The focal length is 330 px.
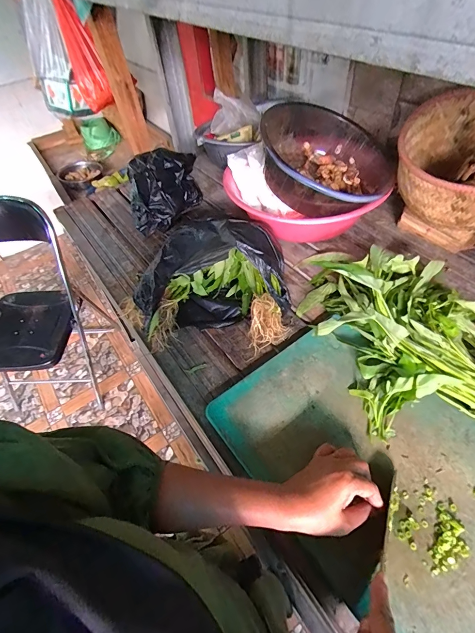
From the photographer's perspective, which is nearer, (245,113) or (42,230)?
(245,113)

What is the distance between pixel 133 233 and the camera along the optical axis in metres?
0.83

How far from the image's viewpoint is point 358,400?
19.42 inches

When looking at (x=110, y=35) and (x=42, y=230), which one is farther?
(x=42, y=230)

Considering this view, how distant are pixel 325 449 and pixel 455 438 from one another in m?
0.18

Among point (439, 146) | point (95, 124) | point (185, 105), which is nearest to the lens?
point (439, 146)

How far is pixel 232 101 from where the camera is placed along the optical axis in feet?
3.08

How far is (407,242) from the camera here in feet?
2.43

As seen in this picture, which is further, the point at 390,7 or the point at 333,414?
the point at 333,414

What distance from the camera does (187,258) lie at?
617mm

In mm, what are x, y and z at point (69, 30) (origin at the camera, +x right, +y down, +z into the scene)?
(-875, -1484, 1723)

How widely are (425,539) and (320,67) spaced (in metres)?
1.22

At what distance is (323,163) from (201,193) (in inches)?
12.84

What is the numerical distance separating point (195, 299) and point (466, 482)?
0.51m

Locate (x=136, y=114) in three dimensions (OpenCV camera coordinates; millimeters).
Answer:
(-340, -678, 1114)

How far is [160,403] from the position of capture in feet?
5.03

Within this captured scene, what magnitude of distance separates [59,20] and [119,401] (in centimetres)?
187.3

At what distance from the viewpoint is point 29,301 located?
1.47 metres

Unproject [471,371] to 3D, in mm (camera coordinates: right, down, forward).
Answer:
(333, 78, 472)

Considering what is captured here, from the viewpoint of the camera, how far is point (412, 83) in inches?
33.39

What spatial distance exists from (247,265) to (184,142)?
2.461ft

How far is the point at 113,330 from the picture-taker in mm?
1785

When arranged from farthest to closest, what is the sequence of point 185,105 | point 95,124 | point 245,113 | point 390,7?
point 95,124, point 185,105, point 245,113, point 390,7
